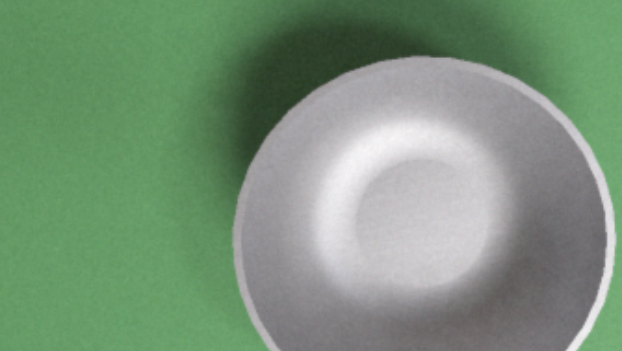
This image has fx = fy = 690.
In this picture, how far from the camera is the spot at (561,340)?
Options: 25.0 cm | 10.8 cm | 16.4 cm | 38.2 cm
25.0 cm
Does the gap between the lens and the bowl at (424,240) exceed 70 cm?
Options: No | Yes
No
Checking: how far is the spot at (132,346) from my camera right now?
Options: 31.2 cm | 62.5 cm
31.2 cm
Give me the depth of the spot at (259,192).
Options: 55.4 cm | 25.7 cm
25.7 cm
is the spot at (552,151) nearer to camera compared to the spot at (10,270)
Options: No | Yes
Yes
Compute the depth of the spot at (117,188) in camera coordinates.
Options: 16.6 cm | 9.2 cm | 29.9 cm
29.9 cm
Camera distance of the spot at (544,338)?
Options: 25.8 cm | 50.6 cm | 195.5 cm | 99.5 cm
25.8 cm
